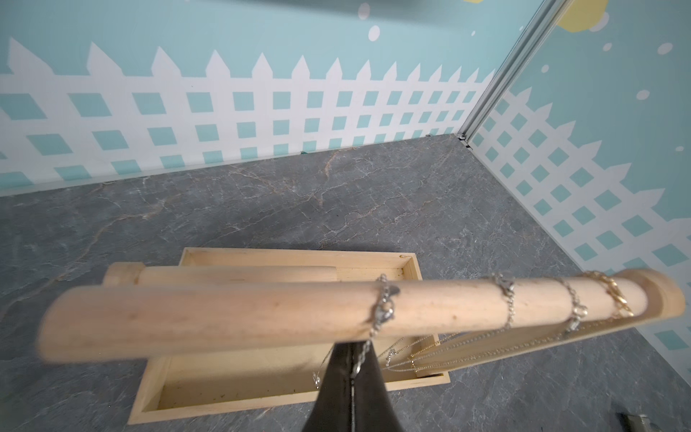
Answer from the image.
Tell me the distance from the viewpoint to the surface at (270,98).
39.9cm
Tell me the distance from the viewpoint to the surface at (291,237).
36.6cm
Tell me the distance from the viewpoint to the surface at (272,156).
48.7cm
